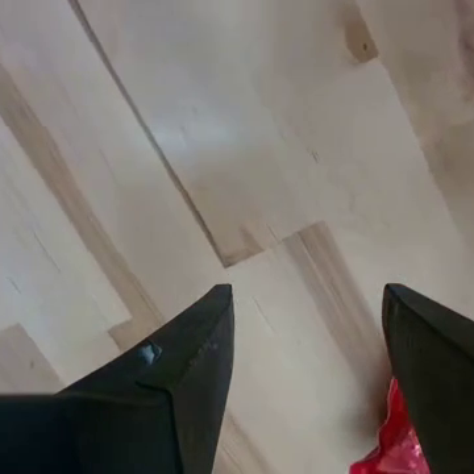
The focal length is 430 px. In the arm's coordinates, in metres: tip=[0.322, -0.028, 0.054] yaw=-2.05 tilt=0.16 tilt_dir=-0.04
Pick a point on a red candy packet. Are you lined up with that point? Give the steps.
Red candy packet: pixel (403, 447)
Where the gripper would land: (317, 249)
Error right in the image ~ 0.037 m
Error up in the image ~ -0.079 m
Image right, in the arm's axes = (cos(yaw), sin(yaw)) = (cos(-2.05), sin(-2.05)) = (-0.461, -0.887)
Image up, in the arm's axes = (-sin(yaw), cos(yaw)) = (0.887, -0.461)
Move = error right * image right + error up * image up = 0.037 * (-0.461, -0.887) + (-0.079) * (0.887, -0.461) = (-0.087, 0.004) m
Goal = tip + move = (0.322, -0.028) + (-0.087, 0.004) = (0.235, -0.024) m
Length of the move = sqrt((-0.087)**2 + 0.004**2) = 0.087 m
Lined up (within 0.02 m)? 0.087 >= 0.02, so no
